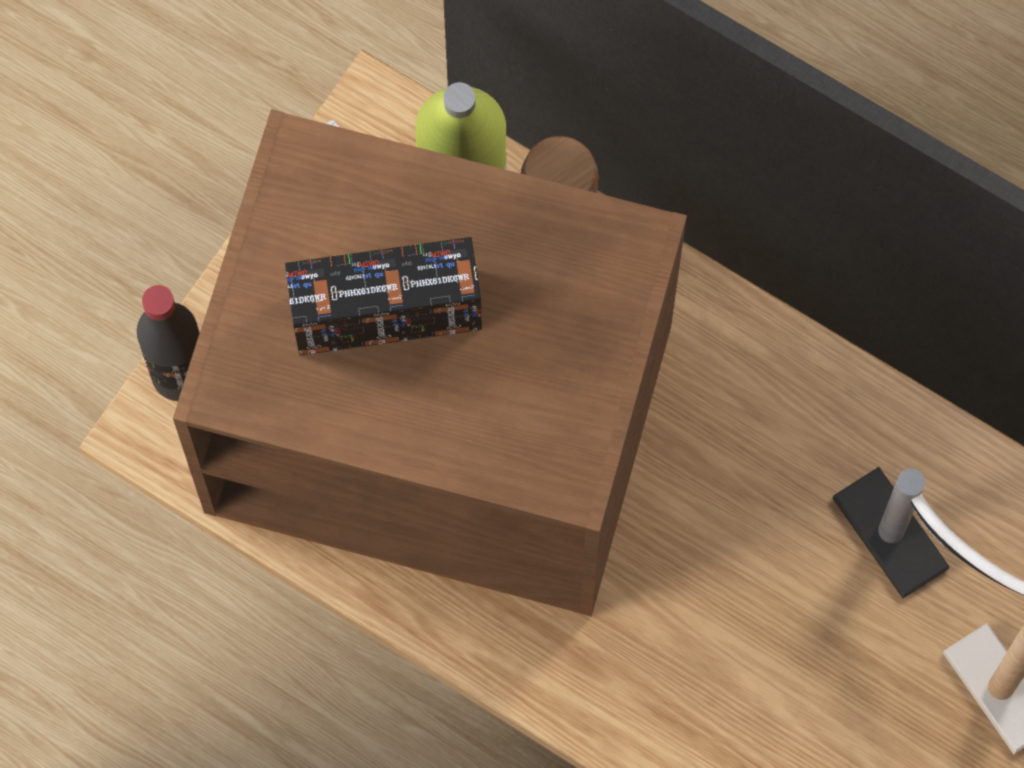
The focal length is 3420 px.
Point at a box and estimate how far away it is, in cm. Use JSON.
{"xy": [384, 296], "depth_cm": 305.7}
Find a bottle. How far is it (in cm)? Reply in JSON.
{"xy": [166, 340], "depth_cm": 331.0}
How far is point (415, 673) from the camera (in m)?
4.030
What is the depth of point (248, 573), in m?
4.066
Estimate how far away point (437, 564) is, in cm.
340.1
